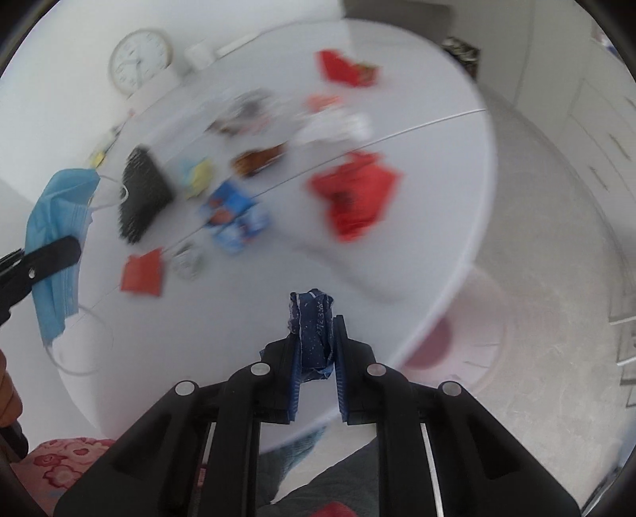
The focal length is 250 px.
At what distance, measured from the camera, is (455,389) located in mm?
65

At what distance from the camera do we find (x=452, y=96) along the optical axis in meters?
0.240

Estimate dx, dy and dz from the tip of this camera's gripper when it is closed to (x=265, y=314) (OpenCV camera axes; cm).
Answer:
(-4.2, 0.5, 7.3)

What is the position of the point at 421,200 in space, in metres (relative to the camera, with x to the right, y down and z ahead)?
(0.096, -0.058, 0.201)

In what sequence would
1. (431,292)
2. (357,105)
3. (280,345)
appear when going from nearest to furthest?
(280,345) → (431,292) → (357,105)

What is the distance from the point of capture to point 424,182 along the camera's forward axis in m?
0.206

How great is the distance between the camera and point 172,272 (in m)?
0.248

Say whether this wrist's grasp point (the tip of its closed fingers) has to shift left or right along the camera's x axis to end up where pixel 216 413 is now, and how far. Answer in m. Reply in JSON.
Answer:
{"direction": "left", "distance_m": 0.033}

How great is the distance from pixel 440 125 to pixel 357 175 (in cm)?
14.6

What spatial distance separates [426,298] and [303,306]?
0.349ft

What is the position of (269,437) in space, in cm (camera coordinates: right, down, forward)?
(-3.8, 14.4, 16.5)

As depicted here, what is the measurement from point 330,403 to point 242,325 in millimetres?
100

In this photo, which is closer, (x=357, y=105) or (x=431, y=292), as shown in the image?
(x=431, y=292)

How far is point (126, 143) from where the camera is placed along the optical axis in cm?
49.6

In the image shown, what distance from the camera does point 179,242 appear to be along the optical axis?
26.0 centimetres

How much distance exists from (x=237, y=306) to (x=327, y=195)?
126mm

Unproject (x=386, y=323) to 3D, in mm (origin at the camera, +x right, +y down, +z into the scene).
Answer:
(54, 44, 175)

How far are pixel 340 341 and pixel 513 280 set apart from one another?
1.031m

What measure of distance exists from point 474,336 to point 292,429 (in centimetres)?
42.8

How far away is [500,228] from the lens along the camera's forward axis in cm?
83.5

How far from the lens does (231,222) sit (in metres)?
0.216

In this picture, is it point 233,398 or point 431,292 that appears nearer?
point 233,398

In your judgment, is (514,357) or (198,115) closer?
(198,115)

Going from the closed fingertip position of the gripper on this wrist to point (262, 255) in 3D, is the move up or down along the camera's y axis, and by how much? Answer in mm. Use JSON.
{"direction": "up", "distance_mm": 45}

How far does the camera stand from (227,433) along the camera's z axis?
0.166 ft

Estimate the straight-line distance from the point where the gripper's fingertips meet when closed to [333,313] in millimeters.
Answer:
61

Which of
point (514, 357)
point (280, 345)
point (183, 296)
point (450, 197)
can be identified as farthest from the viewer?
point (514, 357)
